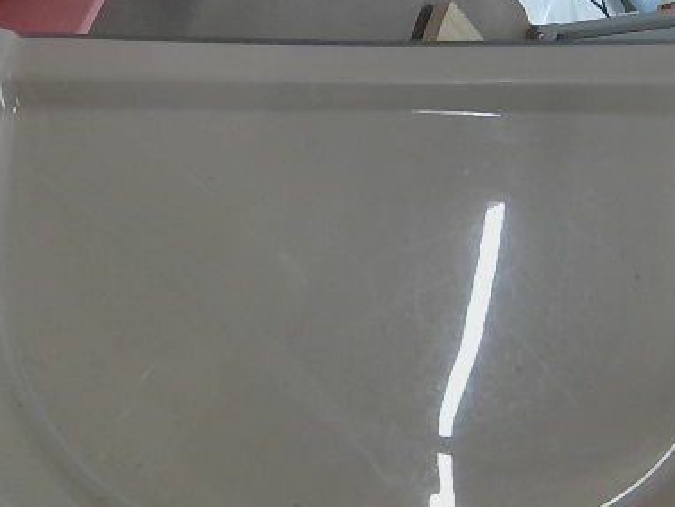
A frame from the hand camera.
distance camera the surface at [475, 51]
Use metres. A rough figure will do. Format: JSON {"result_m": 0.25}
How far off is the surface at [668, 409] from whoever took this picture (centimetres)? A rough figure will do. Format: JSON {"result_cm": 23}
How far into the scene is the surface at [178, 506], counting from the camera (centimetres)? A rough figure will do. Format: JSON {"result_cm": 21}
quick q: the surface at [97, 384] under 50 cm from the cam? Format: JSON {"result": true}
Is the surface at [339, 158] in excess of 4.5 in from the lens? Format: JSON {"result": true}
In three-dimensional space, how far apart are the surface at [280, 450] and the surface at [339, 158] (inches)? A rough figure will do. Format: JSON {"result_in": 3}
